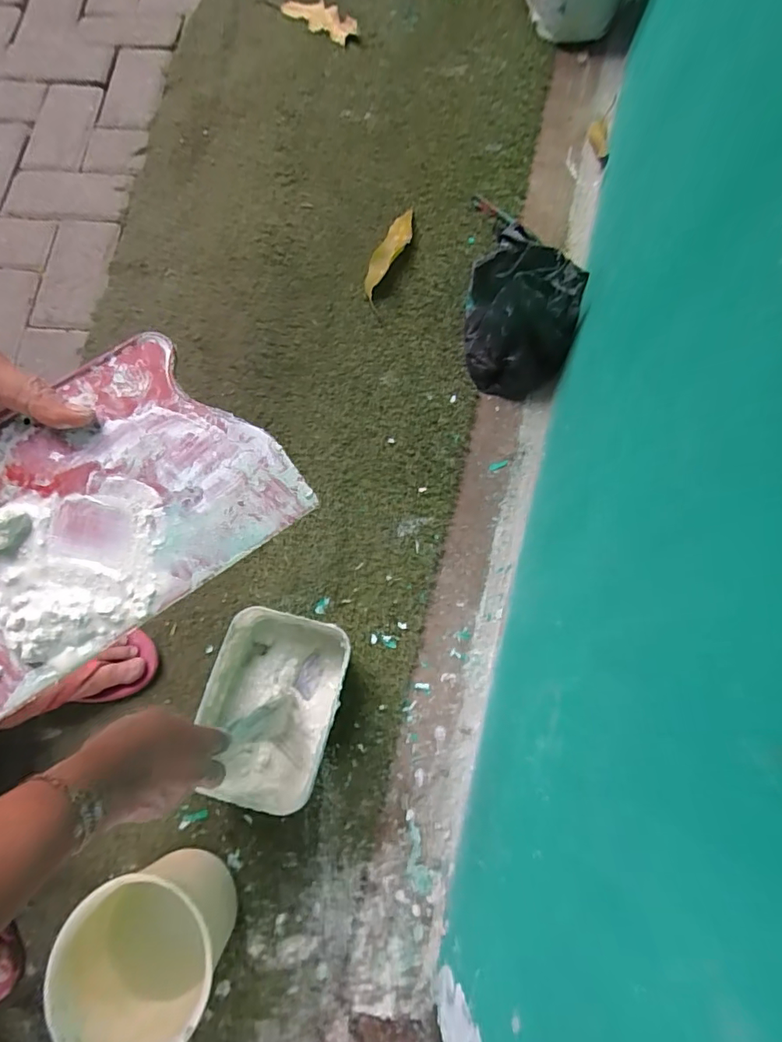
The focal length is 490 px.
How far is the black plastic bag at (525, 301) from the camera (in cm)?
67.7
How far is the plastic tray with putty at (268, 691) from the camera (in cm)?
56.4
